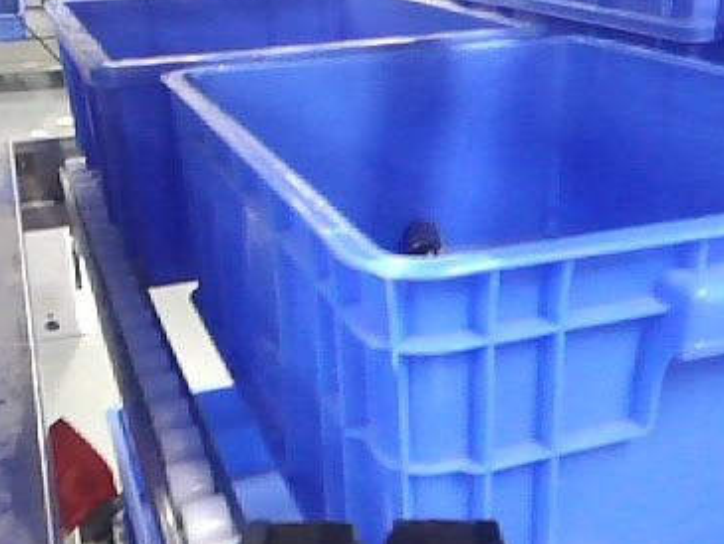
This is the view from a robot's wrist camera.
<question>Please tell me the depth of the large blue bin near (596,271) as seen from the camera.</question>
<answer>0.320 m</answer>
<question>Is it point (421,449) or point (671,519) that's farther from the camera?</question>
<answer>Point (671,519)</answer>
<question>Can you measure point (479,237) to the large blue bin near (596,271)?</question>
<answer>0.448 m</answer>
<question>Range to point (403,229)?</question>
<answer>0.740 m</answer>
